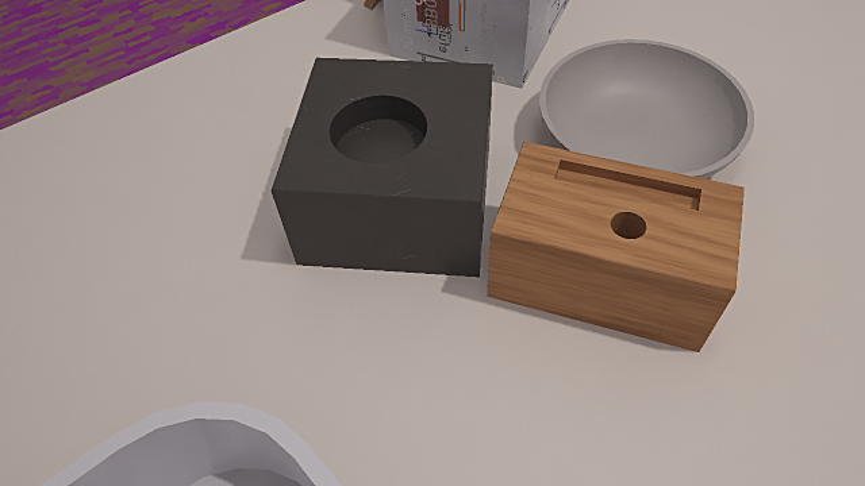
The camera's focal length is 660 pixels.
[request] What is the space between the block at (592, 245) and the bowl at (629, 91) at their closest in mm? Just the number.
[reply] 11
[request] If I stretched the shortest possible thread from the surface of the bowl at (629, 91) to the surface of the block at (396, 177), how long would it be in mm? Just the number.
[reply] 23
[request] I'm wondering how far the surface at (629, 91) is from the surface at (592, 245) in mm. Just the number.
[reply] 144
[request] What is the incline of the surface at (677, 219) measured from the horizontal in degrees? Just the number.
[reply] 0
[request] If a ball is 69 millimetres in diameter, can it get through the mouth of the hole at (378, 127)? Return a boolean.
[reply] False
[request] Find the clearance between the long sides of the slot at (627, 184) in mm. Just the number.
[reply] 11
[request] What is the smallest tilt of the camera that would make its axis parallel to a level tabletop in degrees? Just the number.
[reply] 53
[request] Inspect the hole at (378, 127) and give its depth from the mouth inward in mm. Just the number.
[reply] 14
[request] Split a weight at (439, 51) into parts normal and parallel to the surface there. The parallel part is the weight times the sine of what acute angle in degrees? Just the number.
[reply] 90
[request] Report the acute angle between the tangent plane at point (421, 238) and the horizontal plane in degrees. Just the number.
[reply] 90
